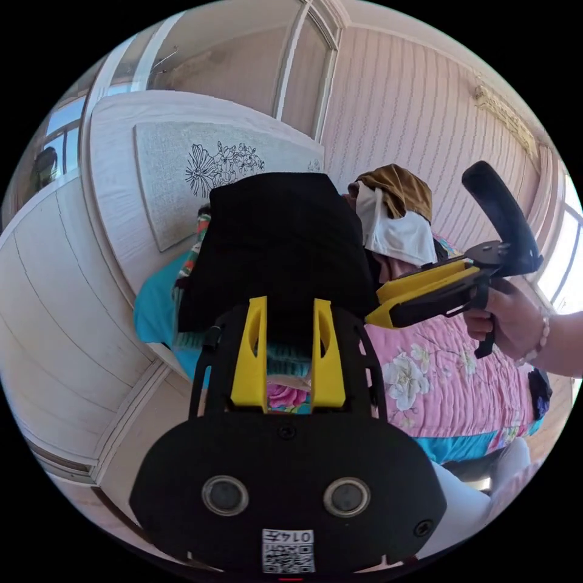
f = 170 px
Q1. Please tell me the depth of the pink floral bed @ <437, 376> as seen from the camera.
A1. about 11.8 inches

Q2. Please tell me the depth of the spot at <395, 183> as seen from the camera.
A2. about 15.6 inches

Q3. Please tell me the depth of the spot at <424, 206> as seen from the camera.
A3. about 15.7 inches

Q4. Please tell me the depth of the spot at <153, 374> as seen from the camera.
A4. about 28.1 inches

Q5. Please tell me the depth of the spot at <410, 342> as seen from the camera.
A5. about 14.4 inches

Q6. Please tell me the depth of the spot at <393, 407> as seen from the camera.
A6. about 10.5 inches

